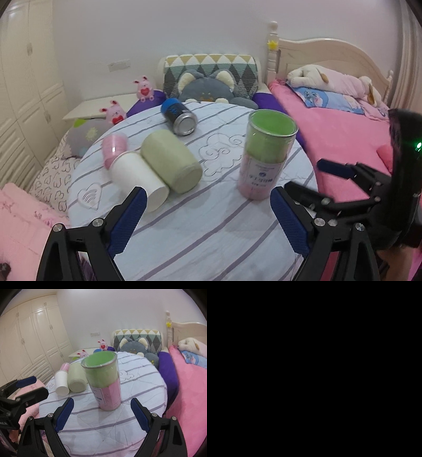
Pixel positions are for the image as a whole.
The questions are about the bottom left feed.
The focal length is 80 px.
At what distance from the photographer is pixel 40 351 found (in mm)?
1369

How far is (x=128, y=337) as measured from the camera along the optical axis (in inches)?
34.00

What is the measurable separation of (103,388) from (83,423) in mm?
111

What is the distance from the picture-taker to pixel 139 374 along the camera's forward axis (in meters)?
0.270

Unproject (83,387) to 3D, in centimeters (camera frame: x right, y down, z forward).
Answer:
(-6.3, 3.3, 26.1)

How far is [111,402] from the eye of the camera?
16.9cm

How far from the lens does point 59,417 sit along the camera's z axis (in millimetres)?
66

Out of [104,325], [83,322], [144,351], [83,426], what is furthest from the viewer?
[83,322]

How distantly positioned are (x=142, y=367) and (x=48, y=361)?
1984 millimetres

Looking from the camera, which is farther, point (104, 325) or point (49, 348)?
point (49, 348)

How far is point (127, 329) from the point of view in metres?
0.953

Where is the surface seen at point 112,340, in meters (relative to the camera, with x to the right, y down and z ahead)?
(0.160, -0.536, 1.070)

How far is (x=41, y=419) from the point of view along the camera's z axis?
0.060 m

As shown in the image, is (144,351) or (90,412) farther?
(144,351)

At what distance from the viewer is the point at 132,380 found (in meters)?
0.255

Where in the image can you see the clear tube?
[103, 382]

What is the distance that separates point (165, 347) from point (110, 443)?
1.183m

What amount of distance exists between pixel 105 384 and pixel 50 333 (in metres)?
2.107
